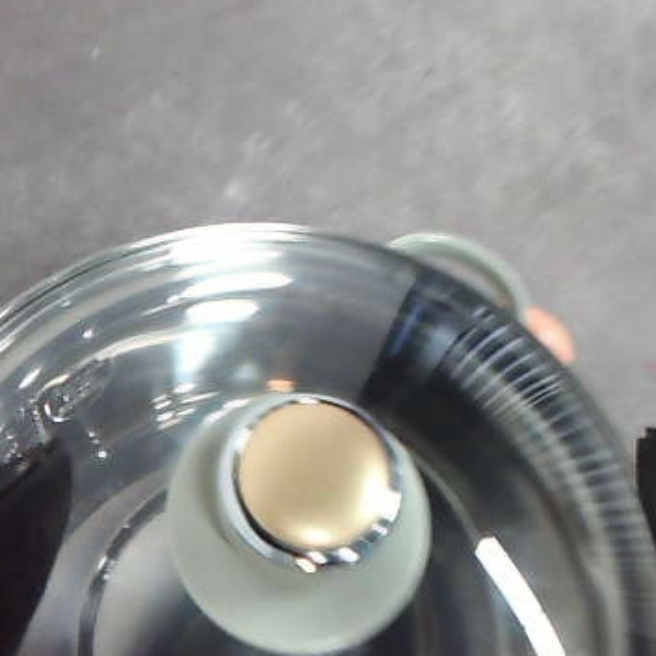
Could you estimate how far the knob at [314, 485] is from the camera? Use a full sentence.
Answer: The range from the camera to the knob at [314, 485] is 20.9 centimetres.
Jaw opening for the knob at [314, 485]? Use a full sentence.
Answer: Edge to edge, the knob at [314, 485] spans 7.1 centimetres.
